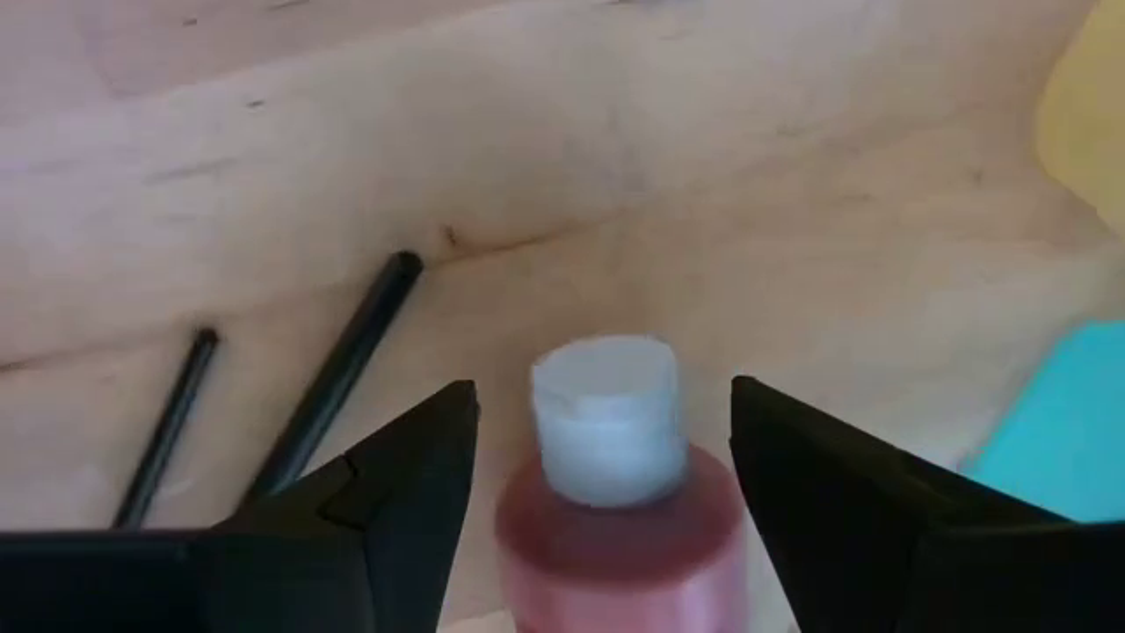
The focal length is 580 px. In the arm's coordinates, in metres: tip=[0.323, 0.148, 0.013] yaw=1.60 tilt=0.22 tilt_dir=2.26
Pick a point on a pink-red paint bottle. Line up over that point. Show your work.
Pink-red paint bottle: at (619, 510)
Where the gripper would land: (616, 410)
Error right in the image ≈ -0.001 m
Error up in the image ≈ -0.017 m
Image right, in the arm's axes = (cos(yaw), sin(yaw)) = (cos(1.60), sin(1.60)) = (-0.029, 1.000)
Image up, in the arm's axes = (-sin(yaw), cos(yaw)) = (-1.000, -0.029)
Move = error right × image right + error up × image up = -0.001 × (-0.029, 1.000) + (-0.017) × (-1.000, -0.029) = (0.017, -0.001) m
Target = tip + move = (0.323, 0.148) + (0.017, -0.001) = (0.340, 0.147) m
Length of the move = √(0.017² + (-0.001)²) = 0.017 m
Lined up to begin with (within 0.02 m)? 0.017 < 0.02, so yes
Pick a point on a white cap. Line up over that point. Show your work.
White cap: at (607, 378)
Where the gripper would land: (616, 410)
Error right in the image ≈ -0.003 m
Error up in the image ≈ 0.008 m
Image right, in the arm's axes = (cos(yaw), sin(yaw)) = (cos(1.60), sin(1.60)) = (-0.029, 1.000)
Image up, in the arm's axes = (-sin(yaw), cos(yaw)) = (-1.000, -0.029)
Move = error right × image right + error up × image up = -0.003 × (-0.029, 1.000) + 0.008 × (-1.000, -0.029) = (-0.008, -0.003) m
Target = tip + move = (0.323, 0.148) + (-0.008, -0.003) = (0.315, 0.145) m
Length of the move = √((-0.008)² + (-0.003)²) = 0.009 m
Lined up to begin with (within 0.02 m)? 0.009 < 0.02, so yes
